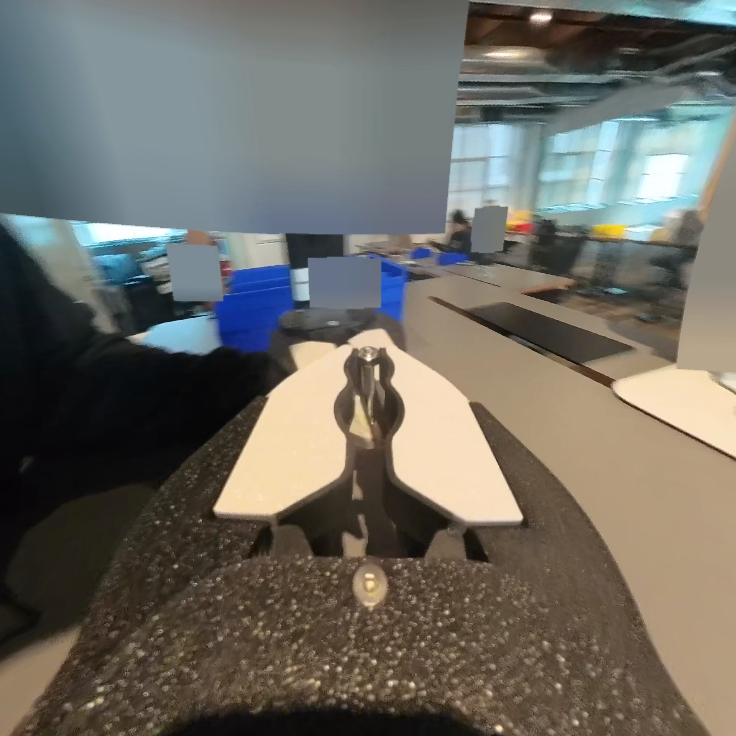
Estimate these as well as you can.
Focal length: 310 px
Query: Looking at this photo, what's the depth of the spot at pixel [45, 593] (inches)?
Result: Approximately 7.5 inches
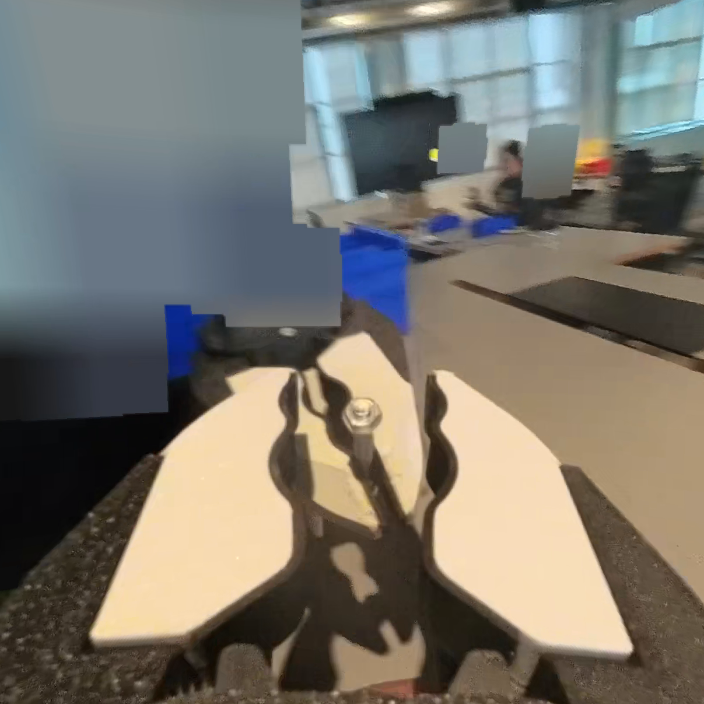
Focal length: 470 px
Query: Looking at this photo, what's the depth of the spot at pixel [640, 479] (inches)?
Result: Approximately 9.7 inches
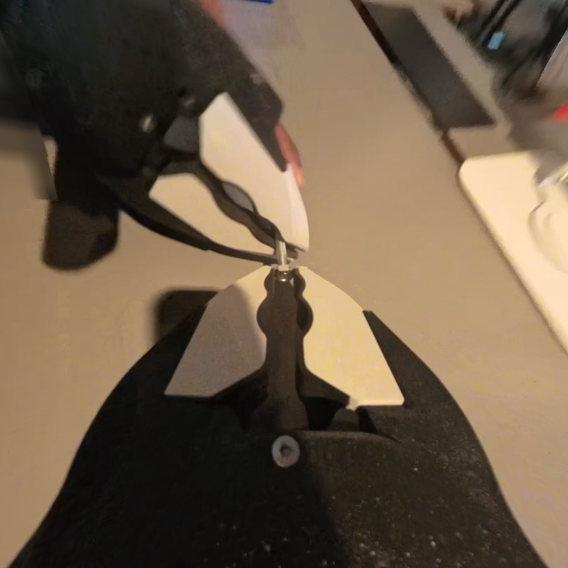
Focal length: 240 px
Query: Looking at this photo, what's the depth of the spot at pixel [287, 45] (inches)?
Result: Approximately 10.7 inches
